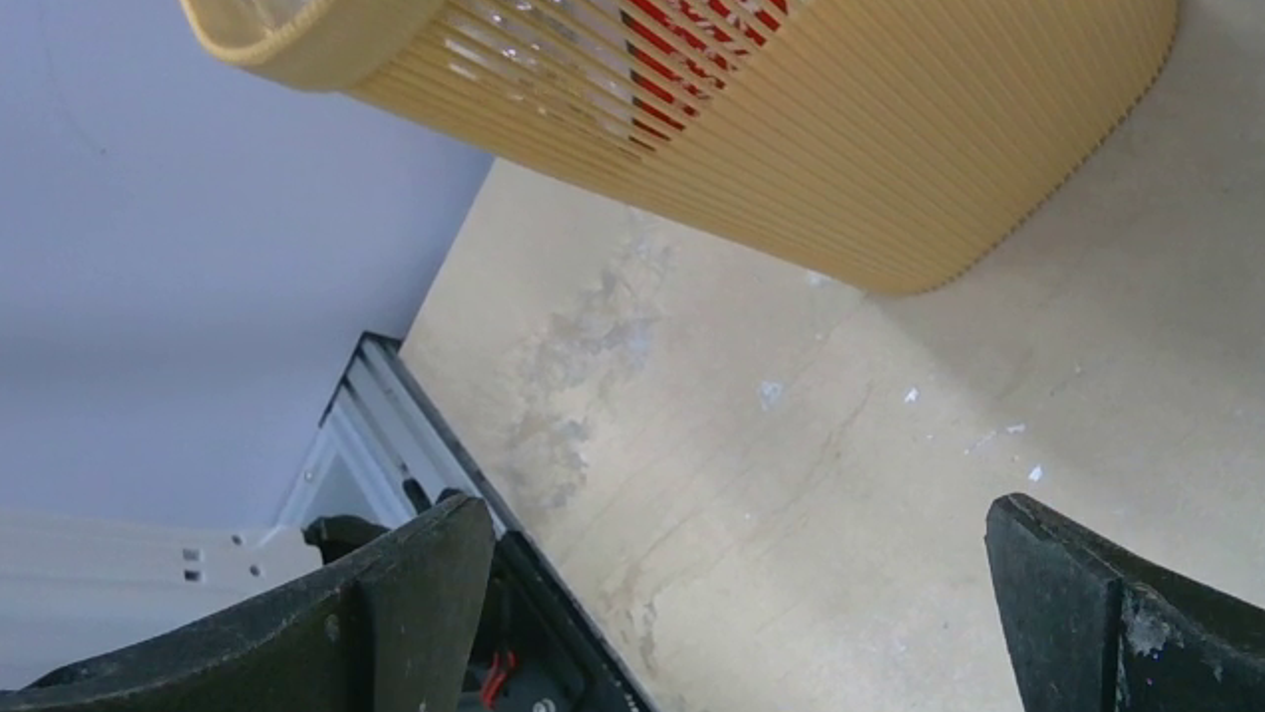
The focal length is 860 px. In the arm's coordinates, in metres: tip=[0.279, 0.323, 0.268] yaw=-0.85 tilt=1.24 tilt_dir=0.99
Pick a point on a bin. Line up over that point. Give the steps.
Bin: at (832, 90)
Going straight down, the gripper lands at: (1128, 580)
Offset right in the picture ≈ -0.025 m
Offset up in the picture ≈ 0.139 m
Picture right, in the arm's axes = (cos(yaw), sin(yaw)) = (cos(-0.85), sin(-0.85)) = (0.660, -0.751)
Picture up, in the arm's axes = (-sin(yaw), cos(yaw)) = (0.751, 0.660)
Move = offset right × picture right + offset up × picture up = -0.025 × (0.660, -0.751) + 0.139 × (0.751, 0.660) = (0.088, 0.111) m
Goal = tip + move = (0.279, 0.323) + (0.088, 0.111) = (0.367, 0.434) m
Distance to move = √(0.088² + 0.111²) = 0.142 m
Lined up before moving (within 0.02 m)? 0.142 ≥ 0.02, so no
